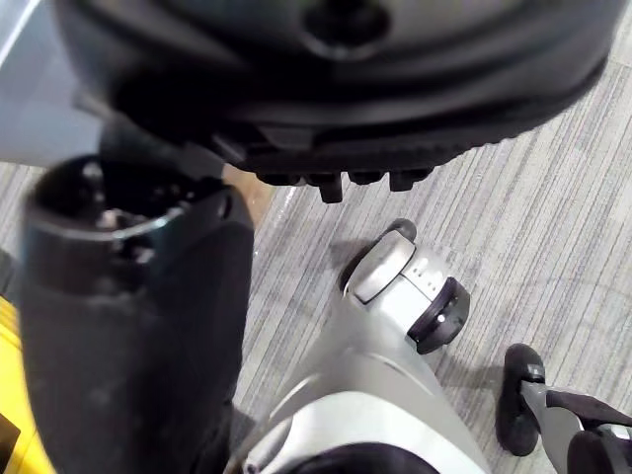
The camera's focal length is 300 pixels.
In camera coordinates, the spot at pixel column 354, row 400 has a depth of four inches.
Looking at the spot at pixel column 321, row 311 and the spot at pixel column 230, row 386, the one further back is the spot at pixel column 321, row 311.
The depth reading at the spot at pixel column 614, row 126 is twenty-three inches.
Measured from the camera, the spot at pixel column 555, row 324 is twenty-three inches away.
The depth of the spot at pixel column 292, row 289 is twenty-five inches.
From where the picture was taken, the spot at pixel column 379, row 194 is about twenty-four inches away.
